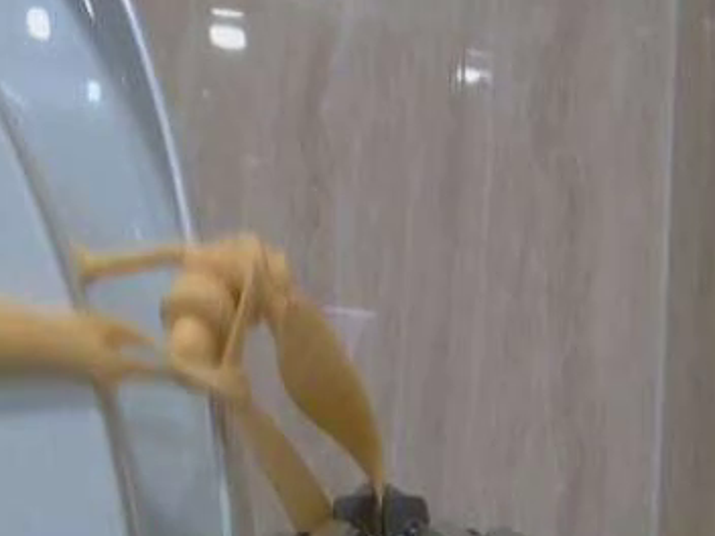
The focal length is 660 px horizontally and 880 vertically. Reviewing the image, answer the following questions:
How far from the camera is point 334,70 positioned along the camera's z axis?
55.0 centimetres

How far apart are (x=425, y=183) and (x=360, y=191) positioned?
0.176ft

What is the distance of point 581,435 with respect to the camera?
1.685 feet

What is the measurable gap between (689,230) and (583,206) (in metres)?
0.088

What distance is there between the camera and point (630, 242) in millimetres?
542

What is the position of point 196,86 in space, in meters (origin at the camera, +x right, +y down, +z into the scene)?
(-0.131, -0.111, 0.540)

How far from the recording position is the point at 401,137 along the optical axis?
1.790 feet

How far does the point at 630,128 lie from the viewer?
56.0 cm

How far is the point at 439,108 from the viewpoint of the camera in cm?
55.2

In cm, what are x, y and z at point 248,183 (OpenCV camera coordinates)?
(-8.7, -5.1, 53.0)

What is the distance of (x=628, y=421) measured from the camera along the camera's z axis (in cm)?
51.8

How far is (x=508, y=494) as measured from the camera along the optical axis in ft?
1.652

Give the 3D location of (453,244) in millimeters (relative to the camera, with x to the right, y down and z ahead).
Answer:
(79, -14, 534)

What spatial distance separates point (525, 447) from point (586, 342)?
0.082m

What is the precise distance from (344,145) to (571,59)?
0.670 feet

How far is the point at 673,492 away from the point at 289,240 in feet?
1.119

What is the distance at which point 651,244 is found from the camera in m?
0.543

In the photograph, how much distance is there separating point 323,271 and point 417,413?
11.2 cm
